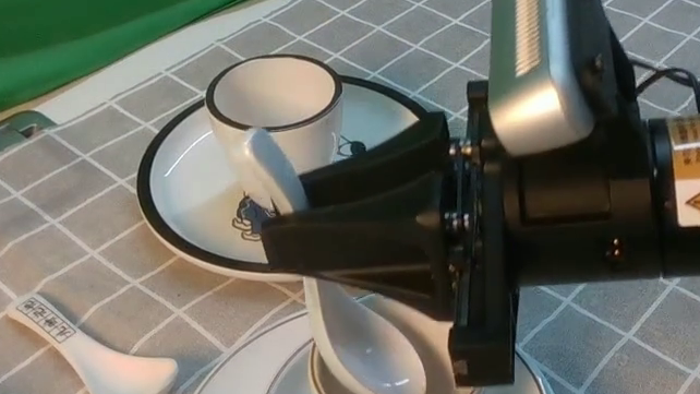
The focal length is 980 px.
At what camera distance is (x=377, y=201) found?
1.181 feet

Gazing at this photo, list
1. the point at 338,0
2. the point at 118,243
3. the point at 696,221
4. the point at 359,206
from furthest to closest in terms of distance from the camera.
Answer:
the point at 338,0 > the point at 118,243 > the point at 359,206 > the point at 696,221

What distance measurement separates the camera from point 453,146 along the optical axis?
366 millimetres

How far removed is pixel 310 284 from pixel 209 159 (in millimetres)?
258

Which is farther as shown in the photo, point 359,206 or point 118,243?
point 118,243

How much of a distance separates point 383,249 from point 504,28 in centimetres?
10.3

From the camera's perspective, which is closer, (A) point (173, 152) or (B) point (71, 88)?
(A) point (173, 152)

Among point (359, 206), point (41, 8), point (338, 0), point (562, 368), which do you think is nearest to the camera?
point (359, 206)

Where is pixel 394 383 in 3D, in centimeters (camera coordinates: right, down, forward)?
(1.8, 7.5, 40.6)

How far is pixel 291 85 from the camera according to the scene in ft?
1.932

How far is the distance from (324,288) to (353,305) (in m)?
0.020

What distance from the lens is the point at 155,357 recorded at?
53.5cm

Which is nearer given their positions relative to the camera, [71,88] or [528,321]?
[528,321]

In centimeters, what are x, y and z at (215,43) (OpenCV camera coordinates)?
(-10.3, -11.8, 76.5)

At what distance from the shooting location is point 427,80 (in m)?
0.714

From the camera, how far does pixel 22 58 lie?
2.304 feet

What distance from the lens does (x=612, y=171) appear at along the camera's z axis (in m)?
0.321

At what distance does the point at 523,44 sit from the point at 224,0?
559 mm

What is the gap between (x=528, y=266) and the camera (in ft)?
1.105

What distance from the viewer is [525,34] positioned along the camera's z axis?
0.900 feet

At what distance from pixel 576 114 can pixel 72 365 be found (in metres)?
0.352

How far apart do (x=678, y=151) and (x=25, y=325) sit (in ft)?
1.243

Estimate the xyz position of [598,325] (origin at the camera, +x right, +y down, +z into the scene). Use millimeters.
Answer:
(135, 70, 531)
